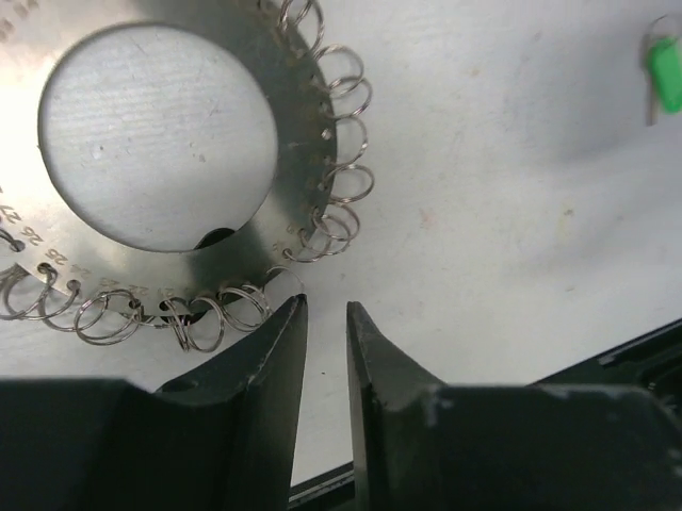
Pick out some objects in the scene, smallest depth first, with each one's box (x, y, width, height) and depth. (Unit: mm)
round metal plate: [0, 0, 337, 315], 144 mm
metal key ring: [280, 0, 45, 59], 171 mm
metal key ring: [74, 290, 66, 56], 174 mm
metal key ring: [163, 298, 29, 54], 182 mm
metal key ring: [313, 44, 51, 55], 185 mm
metal key ring: [221, 287, 46, 46], 192 mm
metal key ring: [312, 204, 49, 38], 193 mm

